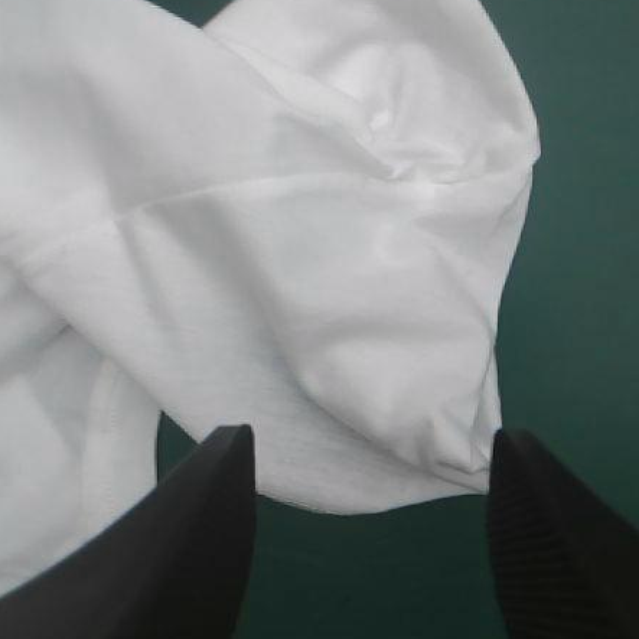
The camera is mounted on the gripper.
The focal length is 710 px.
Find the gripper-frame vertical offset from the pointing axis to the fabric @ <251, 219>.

Up: 0.5 inches.

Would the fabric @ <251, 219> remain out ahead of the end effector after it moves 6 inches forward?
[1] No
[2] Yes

1

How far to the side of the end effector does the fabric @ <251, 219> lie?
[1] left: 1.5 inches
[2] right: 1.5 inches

1

